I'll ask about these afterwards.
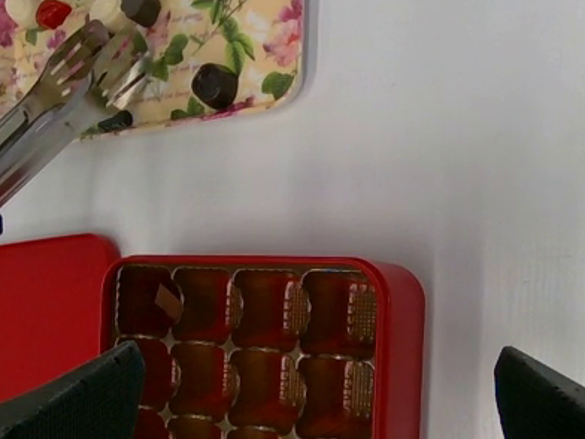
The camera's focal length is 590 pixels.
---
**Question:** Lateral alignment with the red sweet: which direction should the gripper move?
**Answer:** Left.

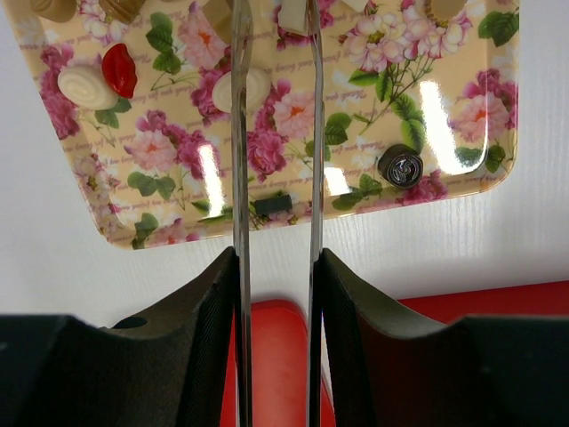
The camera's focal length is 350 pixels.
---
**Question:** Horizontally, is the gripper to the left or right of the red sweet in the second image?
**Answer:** Right.

